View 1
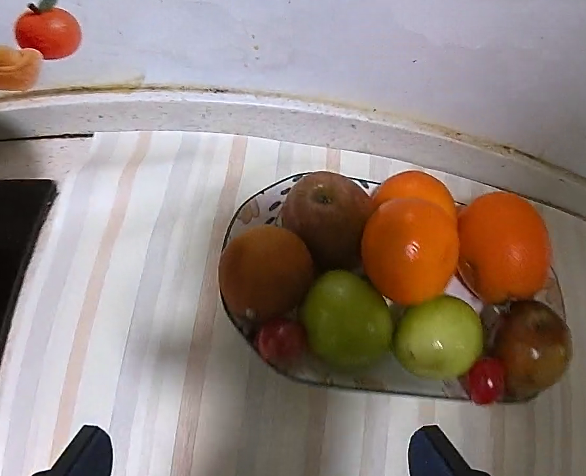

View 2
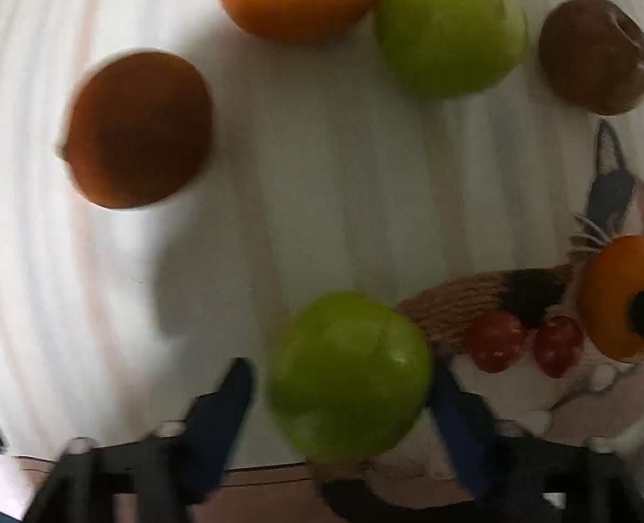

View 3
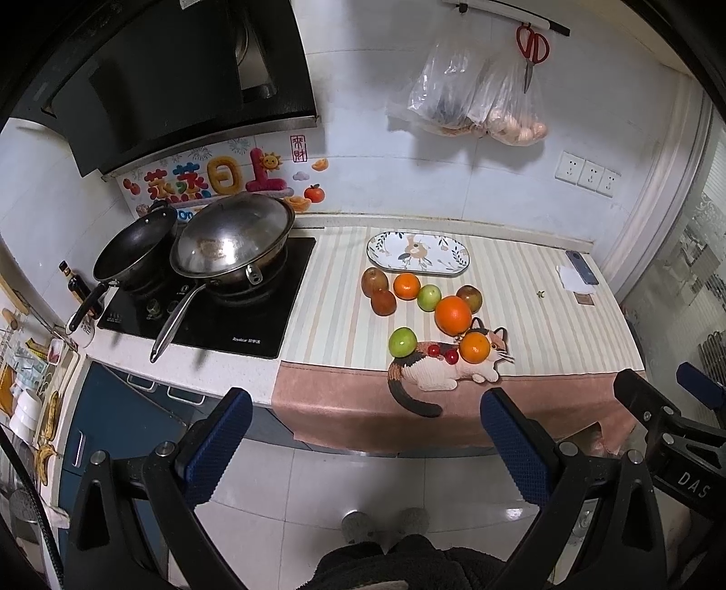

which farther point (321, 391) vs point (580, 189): point (580, 189)
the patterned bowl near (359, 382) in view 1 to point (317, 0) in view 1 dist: 25.4 cm
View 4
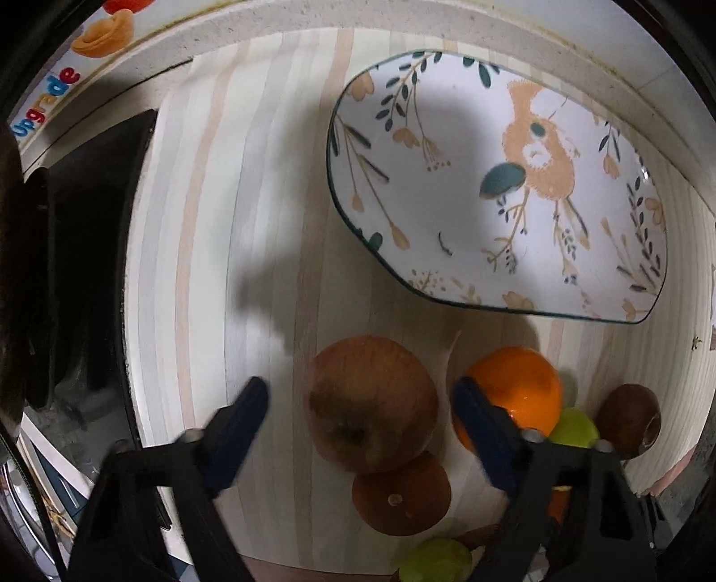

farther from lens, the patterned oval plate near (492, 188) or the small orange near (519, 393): the patterned oval plate
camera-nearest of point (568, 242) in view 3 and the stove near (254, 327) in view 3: the stove near (254, 327) in view 3
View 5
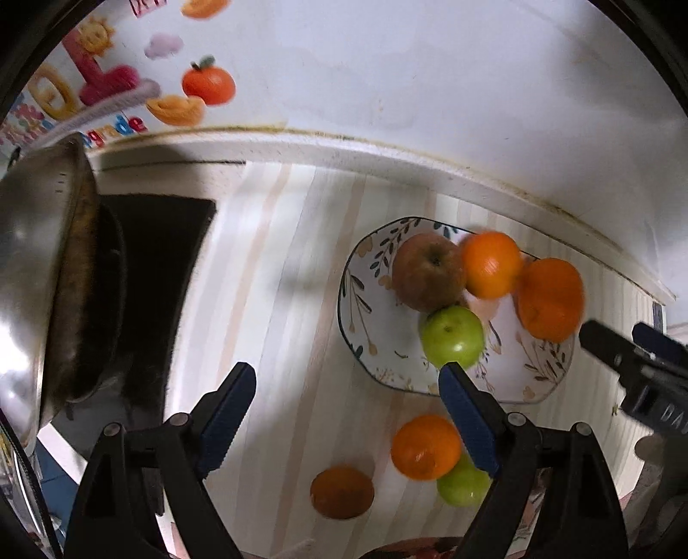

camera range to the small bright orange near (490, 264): 20.0 cm
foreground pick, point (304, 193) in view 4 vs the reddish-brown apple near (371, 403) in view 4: the reddish-brown apple near (371, 403) in view 4
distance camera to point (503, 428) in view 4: 7.2 cm
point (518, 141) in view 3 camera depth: 49.7 cm
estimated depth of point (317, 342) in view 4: 14.9 cm
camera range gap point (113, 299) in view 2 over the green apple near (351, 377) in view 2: 3.5 cm
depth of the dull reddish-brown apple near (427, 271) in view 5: 18.8 cm
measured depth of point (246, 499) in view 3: 95.2 cm
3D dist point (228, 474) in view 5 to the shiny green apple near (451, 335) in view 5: 25.4 cm
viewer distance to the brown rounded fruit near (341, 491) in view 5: 16.9 cm
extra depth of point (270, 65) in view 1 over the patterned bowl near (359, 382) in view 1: 6.8 cm
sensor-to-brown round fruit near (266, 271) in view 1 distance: 21.7 cm
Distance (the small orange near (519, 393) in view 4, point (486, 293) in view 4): 5.1 cm
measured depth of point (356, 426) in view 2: 8.7 cm
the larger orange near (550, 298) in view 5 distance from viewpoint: 18.3 cm
